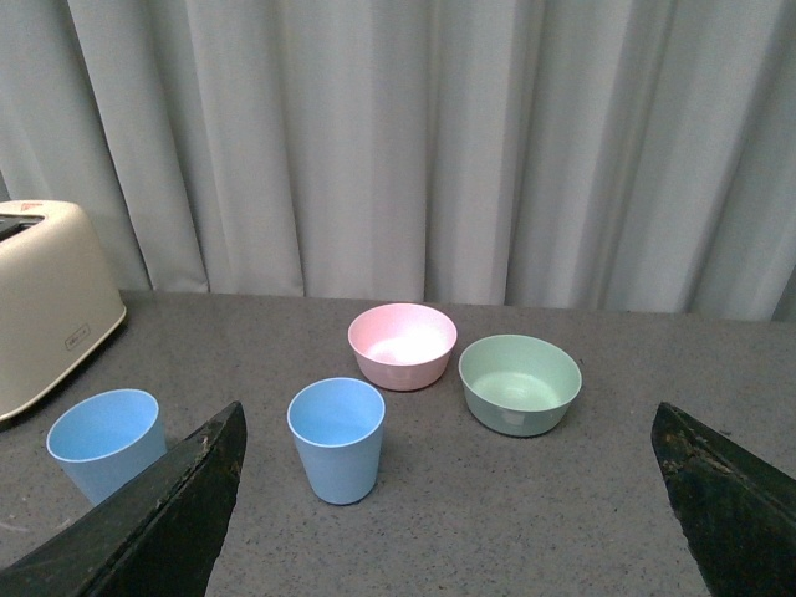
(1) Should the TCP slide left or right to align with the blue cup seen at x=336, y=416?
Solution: Left
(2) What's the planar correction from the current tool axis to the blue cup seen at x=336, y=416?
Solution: Left 6.4 cm, then down 23.6 cm
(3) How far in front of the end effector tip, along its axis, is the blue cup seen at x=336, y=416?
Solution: Roughly 25.5 cm
